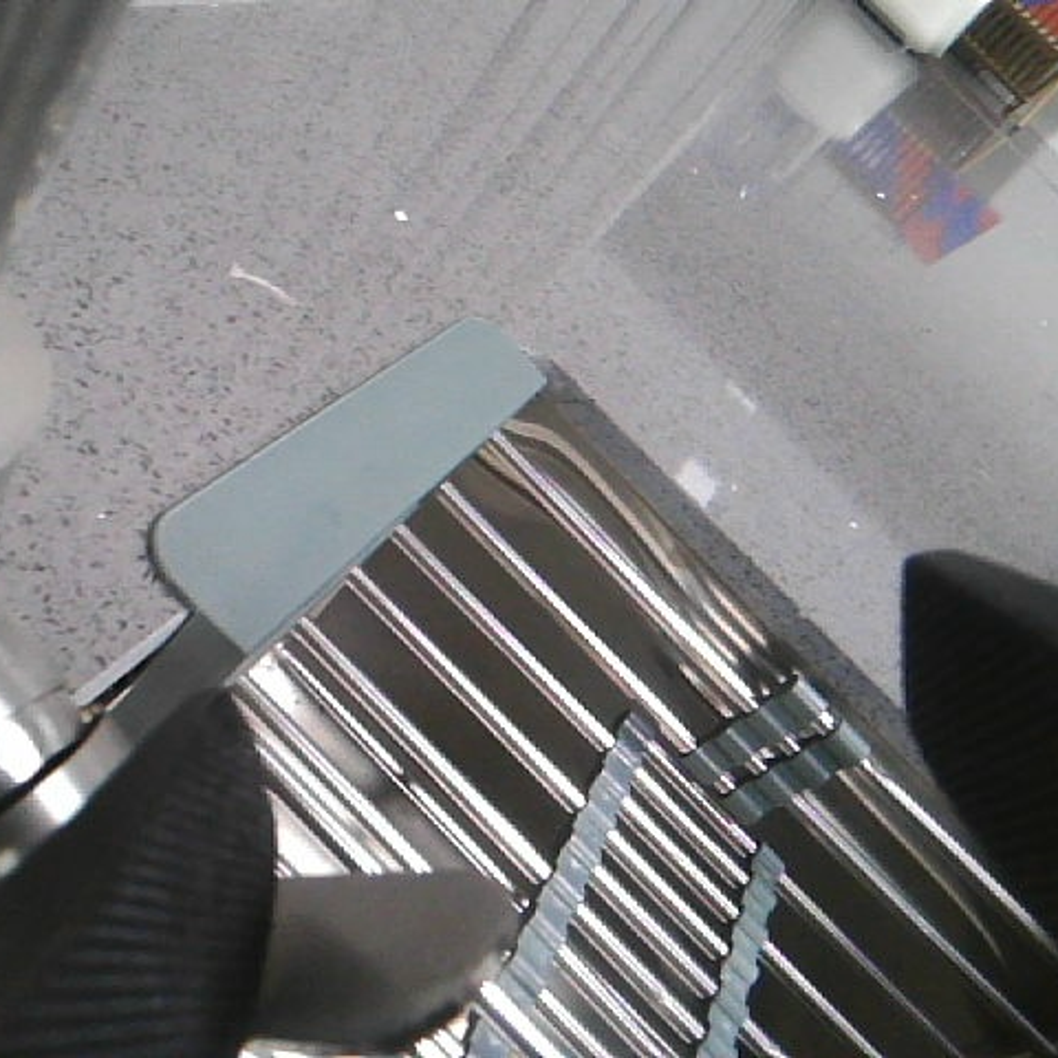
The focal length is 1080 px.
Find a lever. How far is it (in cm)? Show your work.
Location: (402, 951)
Edge pixels: (264, 967), (504, 956)
Size in pixels = √((504 − 264)² + (967 − 956)²) = 240 px
Actual size ≈ 2.4 cm
Depth = focal length × actual size / size in pixels = 1080 × 2.4 / 240 = 10.8 cm
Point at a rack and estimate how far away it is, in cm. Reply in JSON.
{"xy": [677, 728], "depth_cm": 38.4}
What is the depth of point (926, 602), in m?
0.111
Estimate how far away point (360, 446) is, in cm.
28.8
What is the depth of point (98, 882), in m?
0.076
